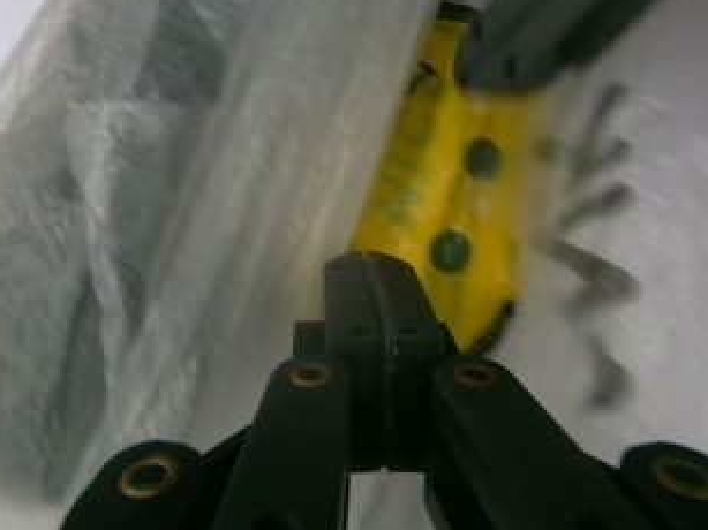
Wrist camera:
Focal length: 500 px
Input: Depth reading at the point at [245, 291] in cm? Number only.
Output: 13.1
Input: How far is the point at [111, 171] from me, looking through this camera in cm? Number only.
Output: 14.1
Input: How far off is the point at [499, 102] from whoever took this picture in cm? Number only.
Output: 13.2
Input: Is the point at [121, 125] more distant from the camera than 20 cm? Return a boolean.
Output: false
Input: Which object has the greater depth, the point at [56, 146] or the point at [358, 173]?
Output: point at [56, 146]
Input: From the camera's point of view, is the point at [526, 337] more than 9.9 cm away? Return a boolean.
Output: true
